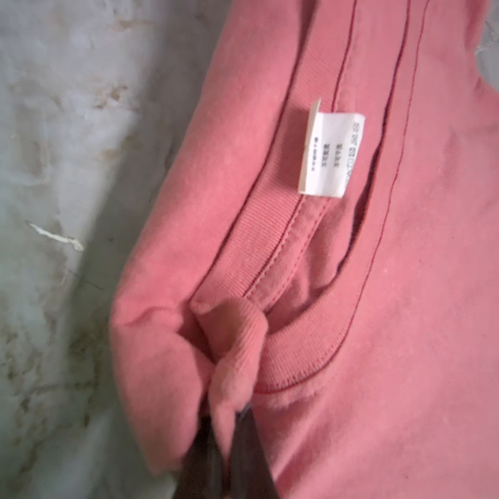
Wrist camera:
Question: Planning a pinch grasp on the white sticker near [333, 137]: how wide is it? No need to be exact.
Answer: Around 2 cm, I'd say.

